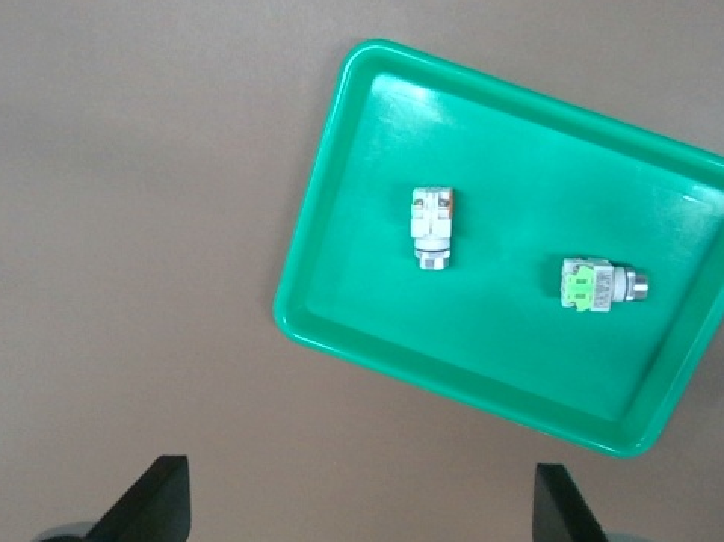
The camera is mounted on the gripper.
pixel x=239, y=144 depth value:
489 mm
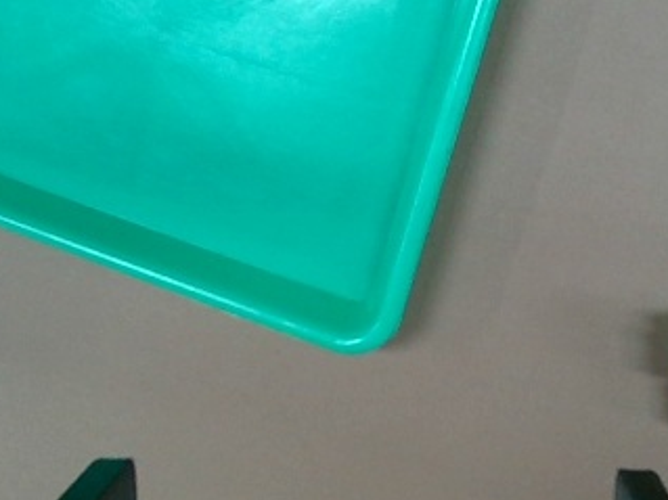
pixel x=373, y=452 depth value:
463 mm
